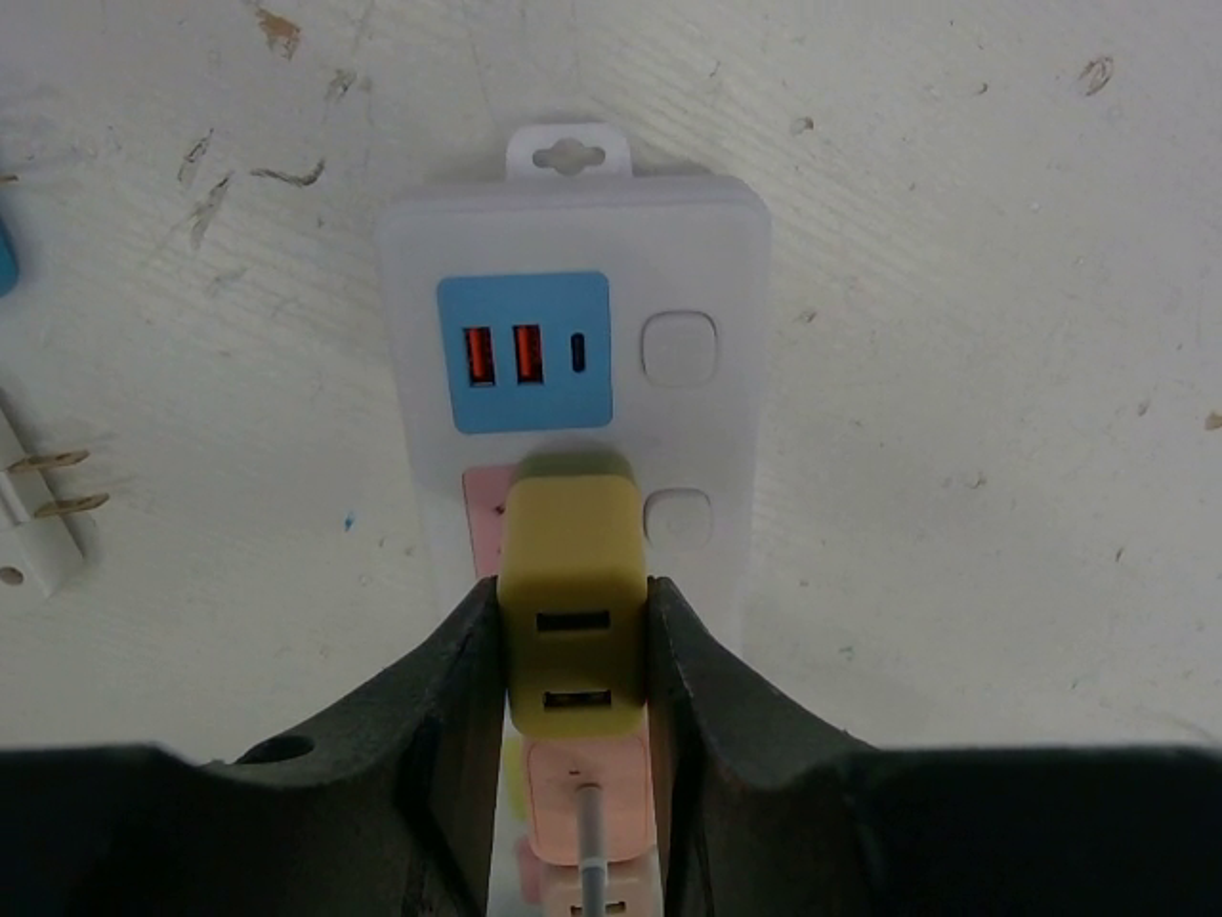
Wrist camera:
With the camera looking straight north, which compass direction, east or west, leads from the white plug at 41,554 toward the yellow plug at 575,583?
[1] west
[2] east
2
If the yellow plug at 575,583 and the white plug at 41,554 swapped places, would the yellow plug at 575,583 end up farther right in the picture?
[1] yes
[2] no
2
